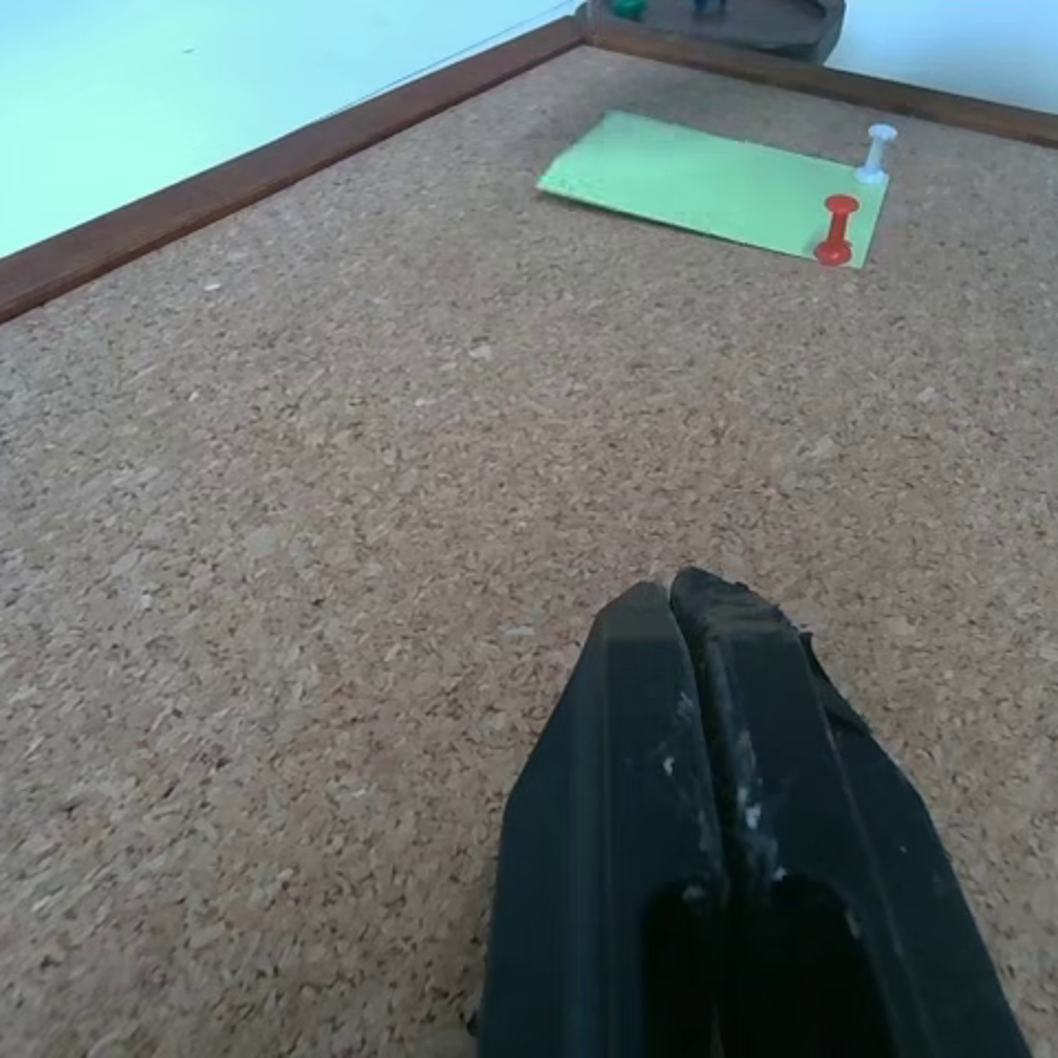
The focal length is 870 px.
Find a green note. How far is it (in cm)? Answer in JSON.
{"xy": [715, 186], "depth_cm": 20.0}
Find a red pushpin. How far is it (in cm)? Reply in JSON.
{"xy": [832, 252], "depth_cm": 17.7}
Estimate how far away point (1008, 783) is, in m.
0.098
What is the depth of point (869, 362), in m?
0.153
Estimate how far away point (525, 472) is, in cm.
13.1
